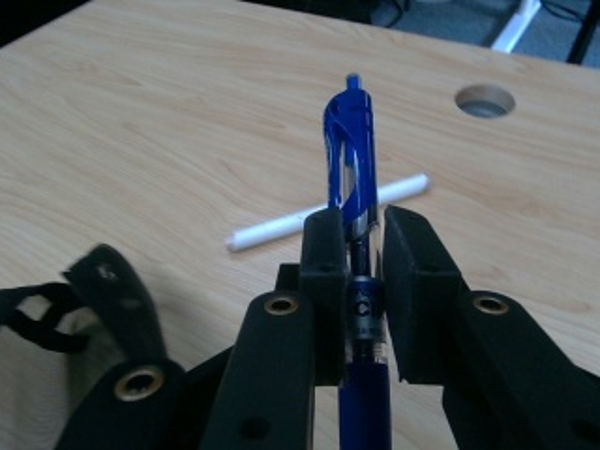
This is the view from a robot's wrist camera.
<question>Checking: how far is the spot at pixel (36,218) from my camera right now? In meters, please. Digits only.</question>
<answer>0.32</answer>
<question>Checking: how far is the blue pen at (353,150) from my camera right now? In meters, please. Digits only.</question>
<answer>0.11</answer>
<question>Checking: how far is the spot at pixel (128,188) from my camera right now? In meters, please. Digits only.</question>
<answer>0.33</answer>
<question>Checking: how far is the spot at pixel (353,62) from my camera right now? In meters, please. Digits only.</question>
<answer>0.41</answer>
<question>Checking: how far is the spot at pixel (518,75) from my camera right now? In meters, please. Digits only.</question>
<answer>0.36</answer>
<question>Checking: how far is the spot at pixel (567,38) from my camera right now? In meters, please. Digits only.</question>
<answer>1.43</answer>
